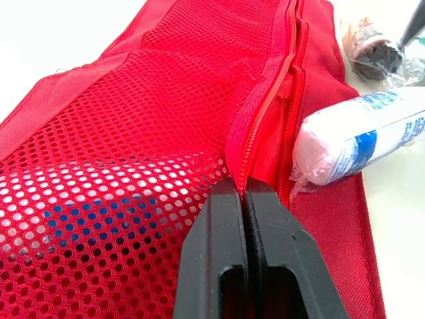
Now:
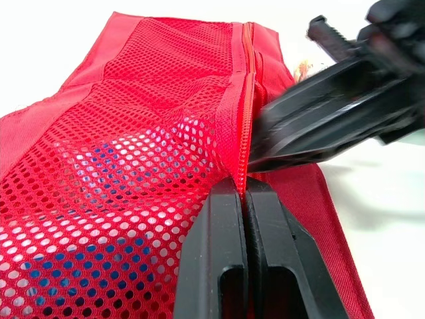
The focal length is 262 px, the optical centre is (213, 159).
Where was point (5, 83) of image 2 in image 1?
[90, 44]
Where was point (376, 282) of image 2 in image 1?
out of view
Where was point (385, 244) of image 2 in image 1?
out of view
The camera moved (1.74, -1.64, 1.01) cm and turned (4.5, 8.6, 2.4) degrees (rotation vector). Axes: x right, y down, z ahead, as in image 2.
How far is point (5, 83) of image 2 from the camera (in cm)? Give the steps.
Match in image 1: (90, 44)
Lens distortion: small
With the camera's turn undone = (90, 44) rotated by (-4.5, -8.6, -2.4) degrees = (38, 65)
Parallax in x = 38 - 5 = 33 px
Pixels from centre = 38 - 213 = -175 px
Depth = (focal length * move right - pixels from centre * move ahead) / parallax = (262 * 1.74 - (-175) * 1.01) / 33 = (455.88 - (-176.75)) / 33 = 632.63 / 33 = 19.2 cm
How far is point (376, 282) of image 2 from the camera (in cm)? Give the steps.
Match in image 1: out of view, so can't triangulate
Estimated depth ~ 10.9 cm
